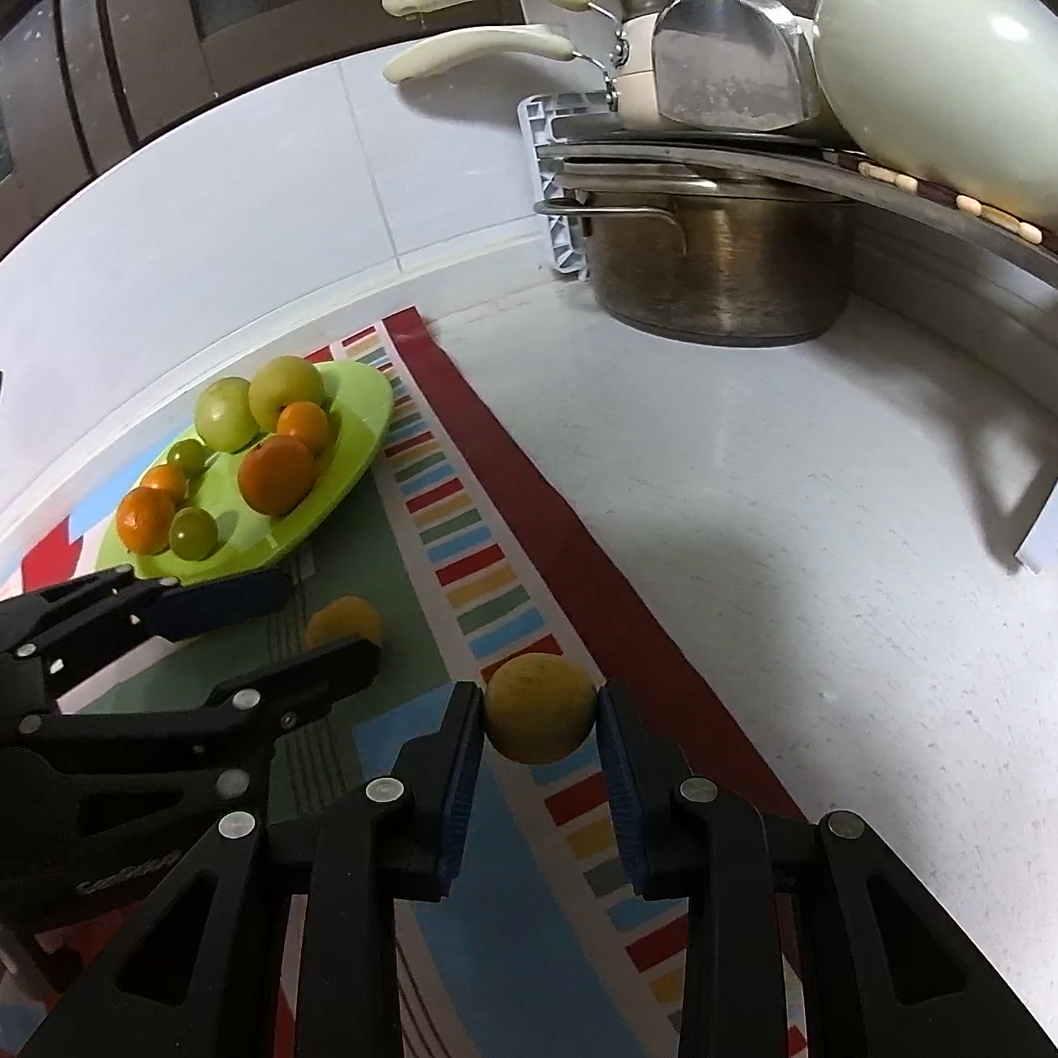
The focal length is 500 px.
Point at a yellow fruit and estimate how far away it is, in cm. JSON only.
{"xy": [540, 707], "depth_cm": 10.8}
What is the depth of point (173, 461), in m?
0.265
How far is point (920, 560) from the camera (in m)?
0.159
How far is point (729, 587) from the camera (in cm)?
16.9
